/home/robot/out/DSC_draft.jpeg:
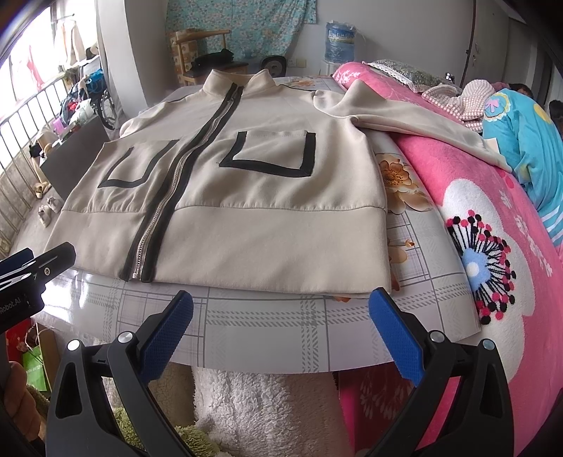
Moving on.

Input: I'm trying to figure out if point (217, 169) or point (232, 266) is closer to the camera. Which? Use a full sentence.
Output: The nearer to the camera, of point (217, 169) and point (232, 266), is point (232, 266).
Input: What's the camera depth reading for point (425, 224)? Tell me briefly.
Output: Looking through the camera, point (425, 224) is about 18.9 cm away.
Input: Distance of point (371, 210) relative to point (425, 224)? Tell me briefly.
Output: As the crow flies, point (425, 224) to point (371, 210) is 6.4 cm.
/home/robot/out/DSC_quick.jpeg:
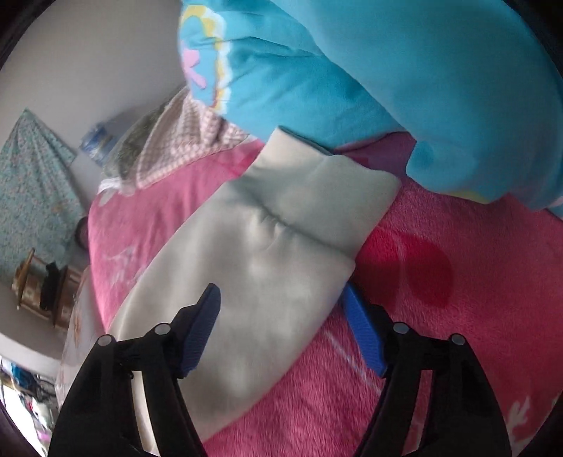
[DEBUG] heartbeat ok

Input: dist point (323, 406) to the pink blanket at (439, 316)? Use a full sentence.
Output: Measured in 3D, the distance from point (323, 406) to the pink blanket at (439, 316) is 7.3 cm.
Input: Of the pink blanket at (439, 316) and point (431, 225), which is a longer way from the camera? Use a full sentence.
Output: For the pink blanket at (439, 316) versus point (431, 225), the deeper object is point (431, 225).
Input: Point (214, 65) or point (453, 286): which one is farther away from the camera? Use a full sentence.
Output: Comparing point (214, 65) with point (453, 286), the object at greater depth is point (214, 65).
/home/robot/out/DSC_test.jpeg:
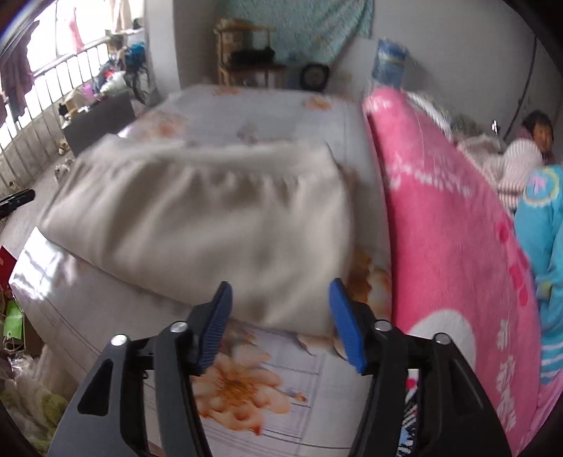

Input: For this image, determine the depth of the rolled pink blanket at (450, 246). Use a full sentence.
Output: The camera sees the rolled pink blanket at (450, 246) at a depth of 19.3 cm.
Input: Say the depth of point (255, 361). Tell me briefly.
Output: Measured from the camera, point (255, 361) is 15.7 cm away.
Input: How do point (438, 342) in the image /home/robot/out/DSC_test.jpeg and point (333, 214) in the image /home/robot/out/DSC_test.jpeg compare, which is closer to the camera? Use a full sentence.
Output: Point (438, 342) in the image /home/robot/out/DSC_test.jpeg and point (333, 214) in the image /home/robot/out/DSC_test.jpeg differ in depth, and the closer of them is point (438, 342) in the image /home/robot/out/DSC_test.jpeg.
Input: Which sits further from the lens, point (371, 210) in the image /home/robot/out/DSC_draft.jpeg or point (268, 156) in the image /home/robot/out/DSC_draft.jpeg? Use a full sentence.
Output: Of point (268, 156) in the image /home/robot/out/DSC_draft.jpeg and point (371, 210) in the image /home/robot/out/DSC_draft.jpeg, the one sitting further away is point (268, 156) in the image /home/robot/out/DSC_draft.jpeg.
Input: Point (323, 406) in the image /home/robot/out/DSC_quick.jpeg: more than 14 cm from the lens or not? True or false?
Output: false
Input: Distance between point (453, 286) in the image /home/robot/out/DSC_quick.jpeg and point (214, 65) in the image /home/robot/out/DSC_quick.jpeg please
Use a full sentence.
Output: Measured point to point, point (453, 286) in the image /home/robot/out/DSC_quick.jpeg and point (214, 65) in the image /home/robot/out/DSC_quick.jpeg are 19.2 cm apart.
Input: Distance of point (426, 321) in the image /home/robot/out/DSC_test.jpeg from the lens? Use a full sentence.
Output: The camera sees point (426, 321) in the image /home/robot/out/DSC_test.jpeg at a depth of 15.3 cm.
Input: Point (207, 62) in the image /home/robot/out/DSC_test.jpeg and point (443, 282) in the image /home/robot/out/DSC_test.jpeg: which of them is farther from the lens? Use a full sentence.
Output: Depth comparison of point (207, 62) in the image /home/robot/out/DSC_test.jpeg and point (443, 282) in the image /home/robot/out/DSC_test.jpeg: the farther is point (207, 62) in the image /home/robot/out/DSC_test.jpeg.
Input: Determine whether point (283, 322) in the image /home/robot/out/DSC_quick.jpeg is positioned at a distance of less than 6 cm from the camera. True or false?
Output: false
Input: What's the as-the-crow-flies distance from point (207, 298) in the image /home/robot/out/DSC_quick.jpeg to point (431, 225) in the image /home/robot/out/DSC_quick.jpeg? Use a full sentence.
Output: The real-world distance between point (207, 298) in the image /home/robot/out/DSC_quick.jpeg and point (431, 225) in the image /home/robot/out/DSC_quick.jpeg is approximately 12.7 cm.
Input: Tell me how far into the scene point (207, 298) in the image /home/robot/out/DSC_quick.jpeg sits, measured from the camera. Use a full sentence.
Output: Seen from the camera, point (207, 298) in the image /home/robot/out/DSC_quick.jpeg lies at a depth of 9.6 cm.
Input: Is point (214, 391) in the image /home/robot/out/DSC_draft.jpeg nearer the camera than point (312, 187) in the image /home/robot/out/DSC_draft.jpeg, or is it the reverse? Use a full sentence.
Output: Of the two, point (214, 391) in the image /home/robot/out/DSC_draft.jpeg and point (312, 187) in the image /home/robot/out/DSC_draft.jpeg, the one nearest the camera is point (214, 391) in the image /home/robot/out/DSC_draft.jpeg.
